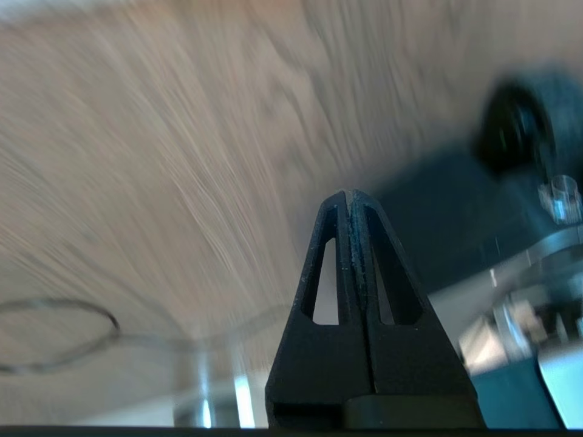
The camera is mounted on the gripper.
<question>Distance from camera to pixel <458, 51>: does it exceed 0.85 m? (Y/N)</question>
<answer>N</answer>
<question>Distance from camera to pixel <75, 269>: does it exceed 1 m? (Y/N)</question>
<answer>N</answer>
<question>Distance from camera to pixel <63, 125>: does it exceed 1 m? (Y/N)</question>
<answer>N</answer>
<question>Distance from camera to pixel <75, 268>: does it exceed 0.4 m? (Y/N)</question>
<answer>Y</answer>
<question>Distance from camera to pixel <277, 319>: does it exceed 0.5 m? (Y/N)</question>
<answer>Y</answer>
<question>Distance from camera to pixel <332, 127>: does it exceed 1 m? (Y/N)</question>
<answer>N</answer>
